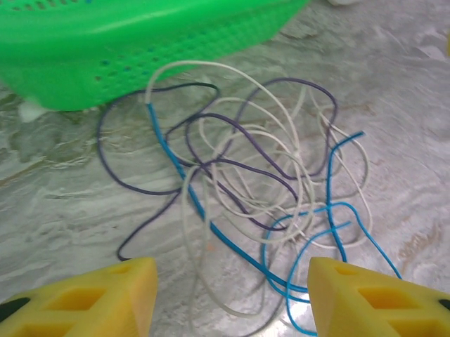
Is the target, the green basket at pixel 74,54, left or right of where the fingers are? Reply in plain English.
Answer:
The lateral correction needed for the green basket at pixel 74,54 is to the left.
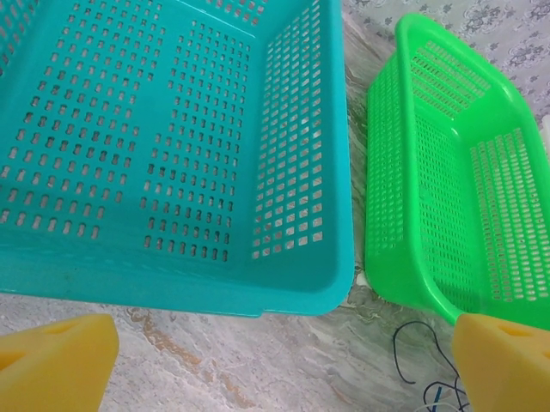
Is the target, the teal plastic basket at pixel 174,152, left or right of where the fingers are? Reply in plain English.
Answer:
The lateral correction needed for the teal plastic basket at pixel 174,152 is to the left.
